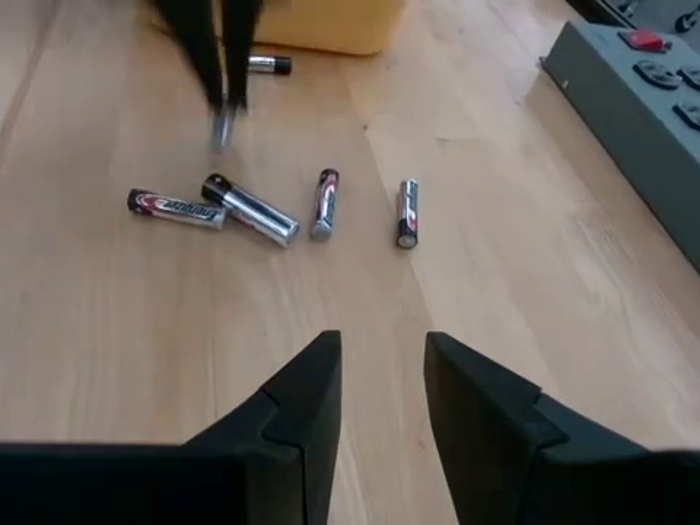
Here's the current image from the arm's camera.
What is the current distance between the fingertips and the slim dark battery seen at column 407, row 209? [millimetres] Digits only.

143

